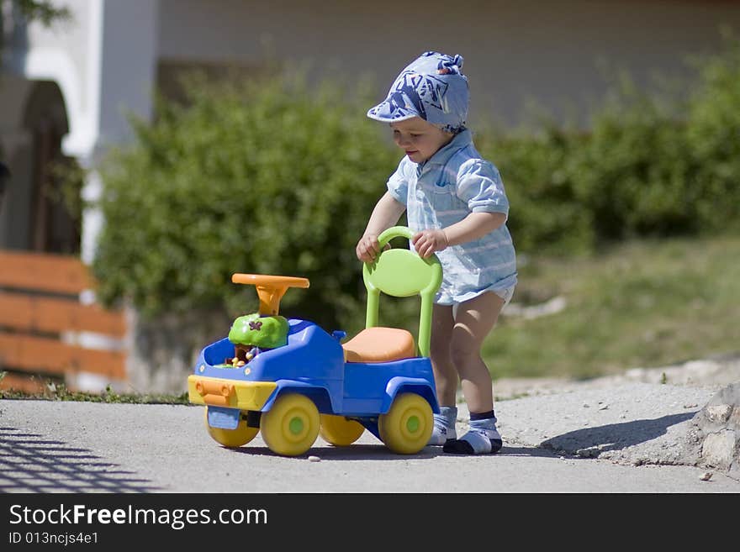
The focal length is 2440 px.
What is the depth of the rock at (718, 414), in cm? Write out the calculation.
Opposite edges: (703, 411), (732, 411)
True span ≈ 11.5 cm
Span in the image = 732 − 703 = 29 px
Distance from the camera = focal length × true span ÷ span in the image = 2440 × 11.5 ÷ 29 = 967.6 cm
